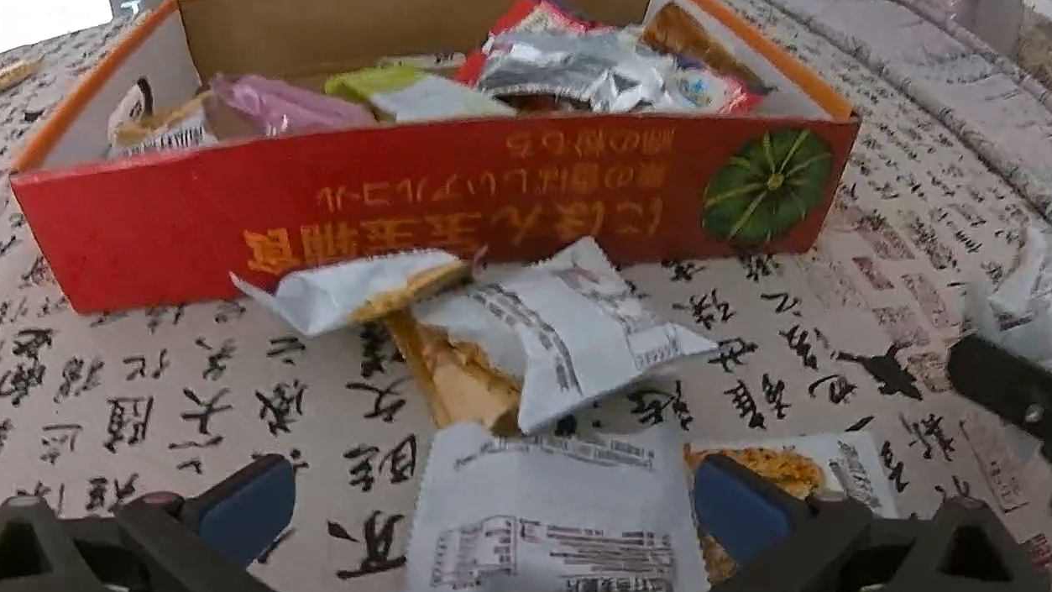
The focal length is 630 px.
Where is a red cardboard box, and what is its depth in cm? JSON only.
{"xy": [160, 227], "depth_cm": 19.4}
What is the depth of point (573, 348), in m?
0.15
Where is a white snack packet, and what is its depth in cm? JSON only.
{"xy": [328, 299], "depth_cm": 17.6}
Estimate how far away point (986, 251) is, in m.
0.27
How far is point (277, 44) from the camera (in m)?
0.36
